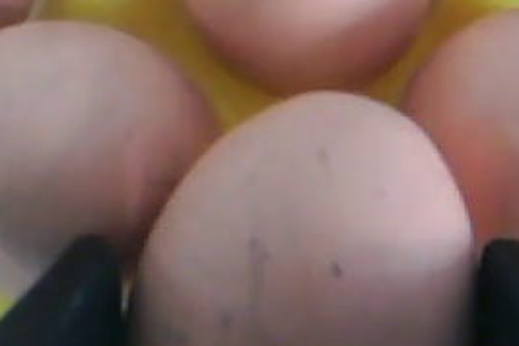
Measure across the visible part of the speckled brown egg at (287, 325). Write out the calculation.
Physical size ≈ 3.7 cm
Endpoints: (133, 314), (467, 338)
Apparent size = √((467 − 133)² + (338 − 314)²) = 335 px
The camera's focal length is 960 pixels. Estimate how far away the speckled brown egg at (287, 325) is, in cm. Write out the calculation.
Distance = focal length × physical size ÷ apparent size = 960 × 3.7 ÷ 335 = 10.6 cm
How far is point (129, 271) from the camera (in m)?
0.126
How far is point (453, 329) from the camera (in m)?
0.106
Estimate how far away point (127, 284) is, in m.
0.126
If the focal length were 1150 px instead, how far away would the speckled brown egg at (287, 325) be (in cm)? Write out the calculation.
Distance = focal length × physical size ÷ apparent size = 1150 × 3.7 ÷ 335 = 12.7 cm
